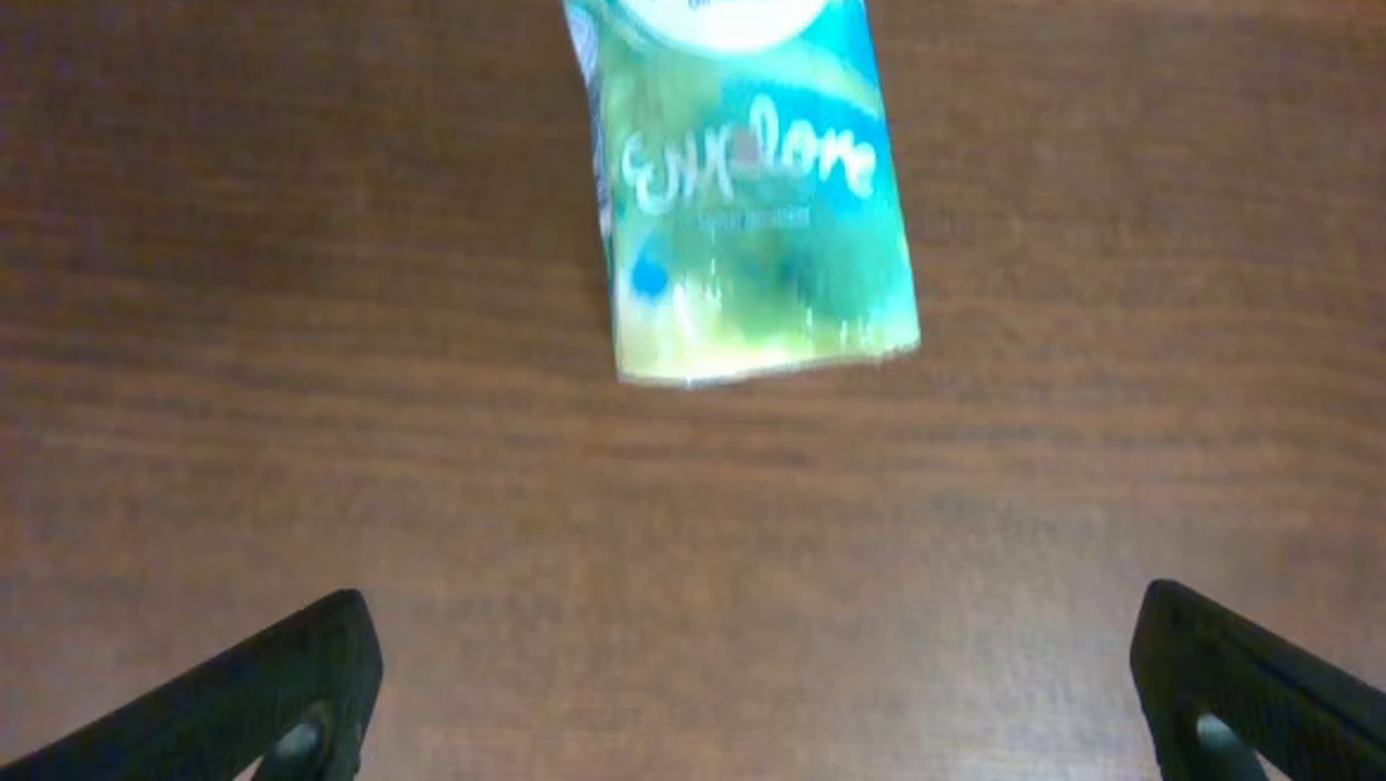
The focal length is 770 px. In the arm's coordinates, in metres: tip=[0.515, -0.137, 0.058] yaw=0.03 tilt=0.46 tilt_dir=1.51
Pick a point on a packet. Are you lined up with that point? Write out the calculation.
Packet: at (715, 13)
Going straight down, the gripper lands at: (742, 521)
Gap right in the image ≈ -0.005 m
Gap up in the image ≈ 0.088 m
Image right, in the arm's axes = (cos(yaw), sin(yaw)) = (cos(0.03), sin(0.03)) = (1.000, 0.030)
Image up, in the arm's axes = (-sin(yaw), cos(yaw)) = (-0.030, 1.000)
Move = gap right × image right + gap up × image up = -0.005 × (1.000, 0.030) + 0.088 × (-0.030, 1.000) = (-0.008, 0.088) m
Target = tip + move = (0.515, -0.137) + (-0.008, 0.088) = (0.507, -0.049) m
Distance to move = √((-0.008)² + 0.088²) = 0.088 m
Lined up (within 0.02 m)? 0.088 ≥ 0.02, so no
